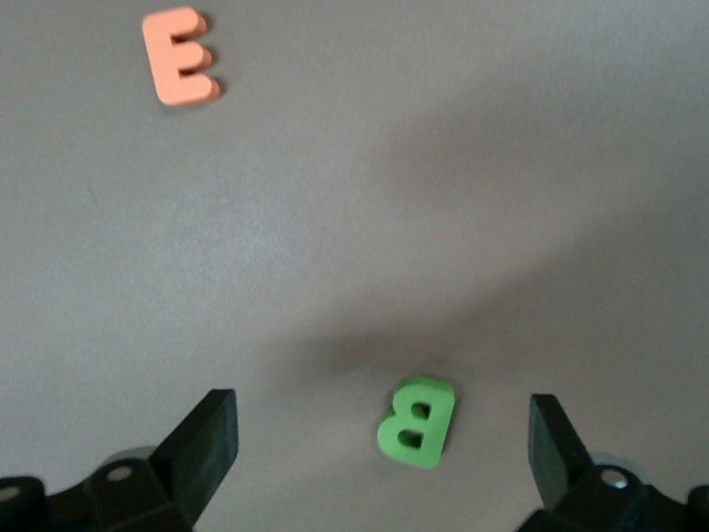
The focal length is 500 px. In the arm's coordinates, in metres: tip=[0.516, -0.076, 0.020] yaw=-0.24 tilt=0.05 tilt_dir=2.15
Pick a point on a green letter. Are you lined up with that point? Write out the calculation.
Green letter: at (412, 432)
Where the gripper would land: (390, 388)
Offset right in the image ~ 0.008 m
Offset up in the image ~ -0.018 m
Image right, in the arm's axes = (cos(yaw), sin(yaw)) = (cos(-0.24), sin(-0.24)) = (0.971, -0.238)
Image up, in the arm's axes = (-sin(yaw), cos(yaw)) = (0.238, 0.971)
Move = offset right * image right + offset up * image up = 0.008 * (0.971, -0.238) + (-0.018) * (0.238, 0.971) = (0.003, -0.019) m
Target = tip + move = (0.516, -0.076) + (0.003, -0.019) = (0.519, -0.095) m
Distance to move = sqrt(0.003**2 + (-0.019)**2) = 0.019 m
Lined up (within 0.02 m)? 0.019 < 0.02, so yes
